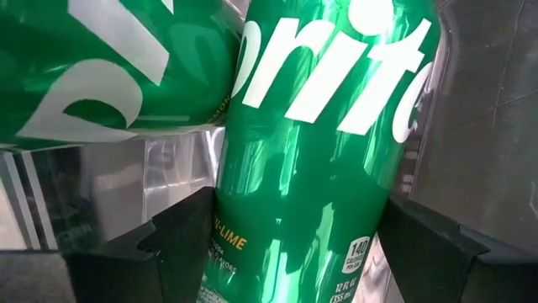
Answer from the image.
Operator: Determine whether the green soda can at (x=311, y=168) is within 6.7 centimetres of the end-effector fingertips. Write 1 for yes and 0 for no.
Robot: 1
